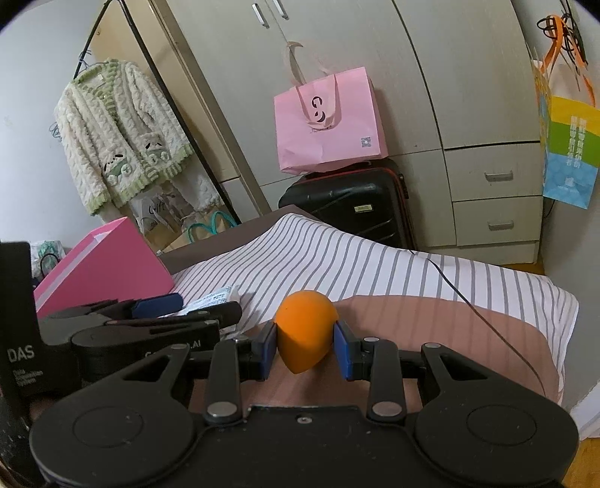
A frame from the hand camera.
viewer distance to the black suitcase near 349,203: 713 millimeters
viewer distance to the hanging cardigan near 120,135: 860 millimeters
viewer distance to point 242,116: 876 millimeters
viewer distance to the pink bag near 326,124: 686 millimeters
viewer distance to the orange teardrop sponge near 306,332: 134 millimeters
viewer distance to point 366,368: 97 millimeters
